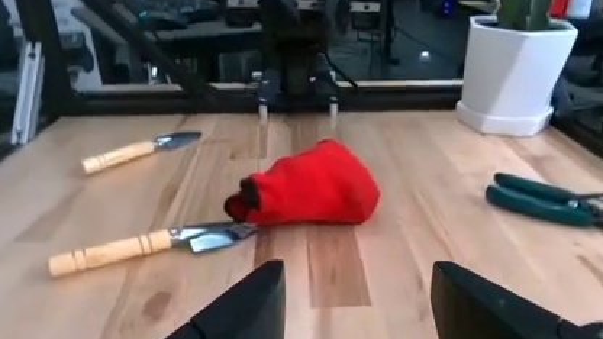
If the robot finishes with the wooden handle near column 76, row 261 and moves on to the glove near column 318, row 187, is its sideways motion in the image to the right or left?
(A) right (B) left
A

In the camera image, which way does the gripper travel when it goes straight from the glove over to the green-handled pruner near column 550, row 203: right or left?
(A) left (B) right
B

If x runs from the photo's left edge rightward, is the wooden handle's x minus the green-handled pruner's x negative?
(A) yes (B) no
A

